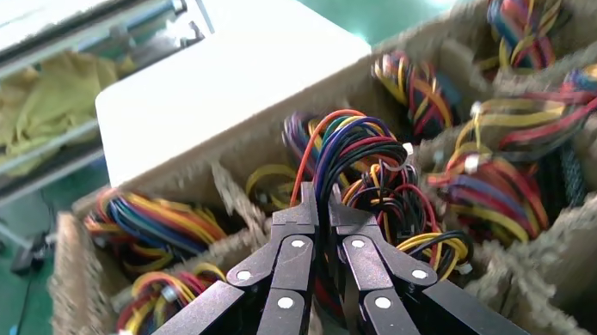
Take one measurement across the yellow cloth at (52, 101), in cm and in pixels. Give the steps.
Physical size ≈ 22.8 cm
Edges: (38, 70), (66, 131)
Apparent size = √((66 − 38)² + (131 − 70)²) = 67 px
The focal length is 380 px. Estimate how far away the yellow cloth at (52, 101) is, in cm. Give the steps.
Distance from the camera = focal length × physical size / apparent size = 380 × 22.8 / 67 = 129.3 cm
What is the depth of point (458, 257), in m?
0.174
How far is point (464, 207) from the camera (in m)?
0.192
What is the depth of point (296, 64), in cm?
80.2
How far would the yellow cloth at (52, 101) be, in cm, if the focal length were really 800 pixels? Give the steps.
Distance from the camera = focal length × physical size / apparent size = 800 × 22.8 / 67 = 272.2 cm
